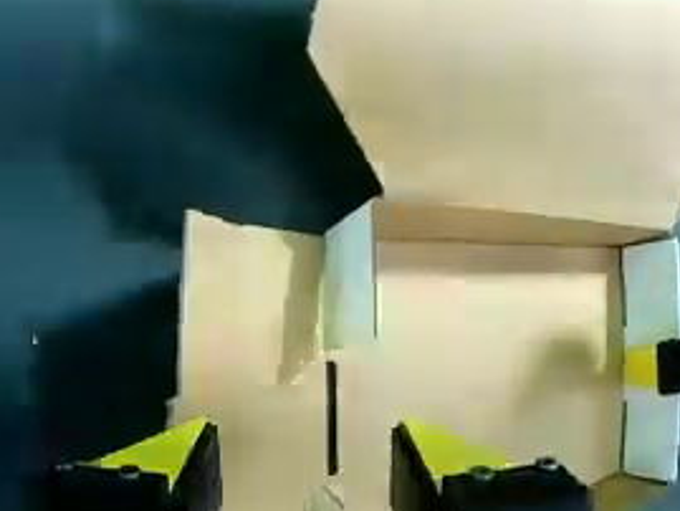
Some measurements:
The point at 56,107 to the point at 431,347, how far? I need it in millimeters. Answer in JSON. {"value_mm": 169}
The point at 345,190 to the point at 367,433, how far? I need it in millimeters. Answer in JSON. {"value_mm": 94}
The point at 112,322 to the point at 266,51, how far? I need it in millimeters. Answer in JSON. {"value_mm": 116}
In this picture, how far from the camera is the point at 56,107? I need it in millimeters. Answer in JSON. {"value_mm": 159}
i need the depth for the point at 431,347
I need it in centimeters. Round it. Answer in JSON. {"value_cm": 21}
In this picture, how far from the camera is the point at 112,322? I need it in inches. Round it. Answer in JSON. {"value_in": 6}
